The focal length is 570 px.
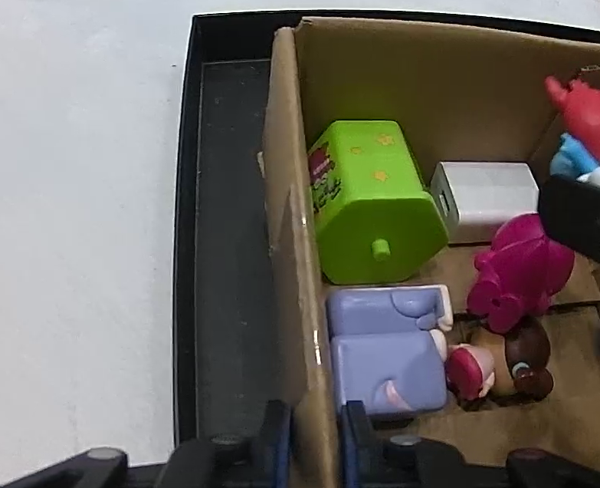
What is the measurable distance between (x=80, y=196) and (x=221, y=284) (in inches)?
3.66

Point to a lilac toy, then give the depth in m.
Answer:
(384, 351), 0.181 m

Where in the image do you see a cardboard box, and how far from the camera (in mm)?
[445, 74], 214 mm

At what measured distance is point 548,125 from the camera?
0.783ft

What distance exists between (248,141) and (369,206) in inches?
4.32

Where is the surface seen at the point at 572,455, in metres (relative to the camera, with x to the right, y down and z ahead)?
(0.109, 0.084, 0.200)

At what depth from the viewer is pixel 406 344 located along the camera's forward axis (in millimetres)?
183

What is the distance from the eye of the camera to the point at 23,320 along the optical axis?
0.780 ft

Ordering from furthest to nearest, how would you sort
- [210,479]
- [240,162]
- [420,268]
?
[240,162] > [420,268] > [210,479]

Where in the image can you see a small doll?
(506, 370)

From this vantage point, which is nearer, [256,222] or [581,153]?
[581,153]

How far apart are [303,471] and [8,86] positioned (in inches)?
11.93

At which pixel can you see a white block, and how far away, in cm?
[483, 189], 24.5 cm

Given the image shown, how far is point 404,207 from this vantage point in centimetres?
20.2

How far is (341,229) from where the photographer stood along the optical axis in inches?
8.17

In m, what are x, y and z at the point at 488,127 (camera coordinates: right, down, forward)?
(0.082, -0.052, 0.238)

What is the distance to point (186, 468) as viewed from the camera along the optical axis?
0.294 feet

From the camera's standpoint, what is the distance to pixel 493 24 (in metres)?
0.304

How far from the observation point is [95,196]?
0.276 metres

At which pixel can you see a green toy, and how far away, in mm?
(372,212), 203 mm

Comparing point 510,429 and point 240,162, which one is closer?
point 510,429

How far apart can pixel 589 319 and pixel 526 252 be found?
79 millimetres

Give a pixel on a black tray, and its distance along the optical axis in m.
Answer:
(213, 197), 0.269 m
